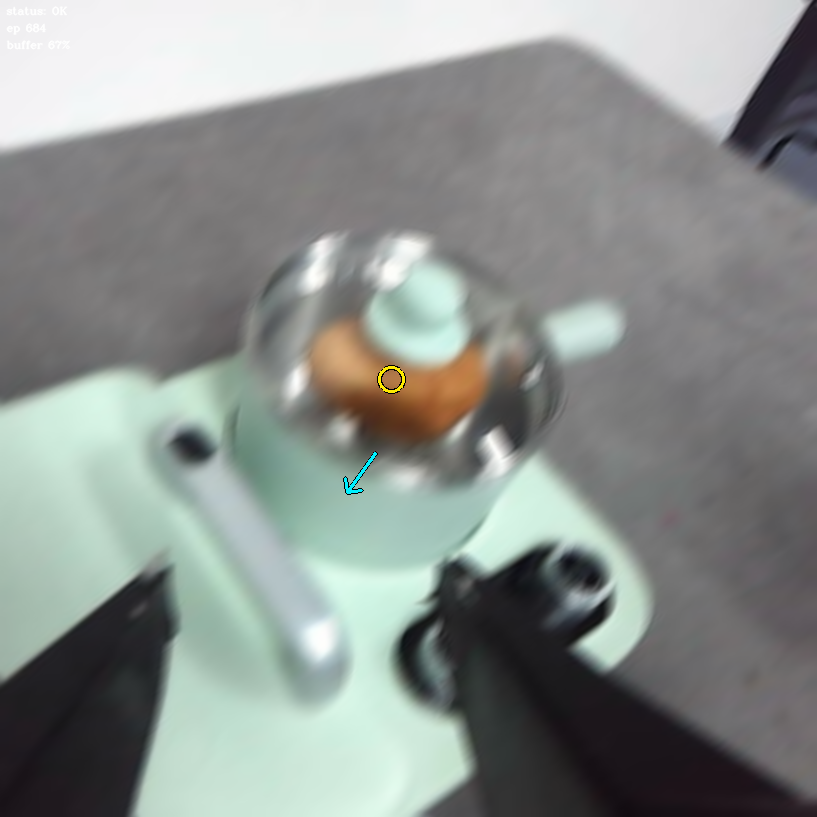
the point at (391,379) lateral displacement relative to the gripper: right 41 millimetres
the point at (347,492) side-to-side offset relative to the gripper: right 17 millimetres
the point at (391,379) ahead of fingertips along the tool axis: 265 millimetres
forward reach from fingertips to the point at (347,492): 217 millimetres
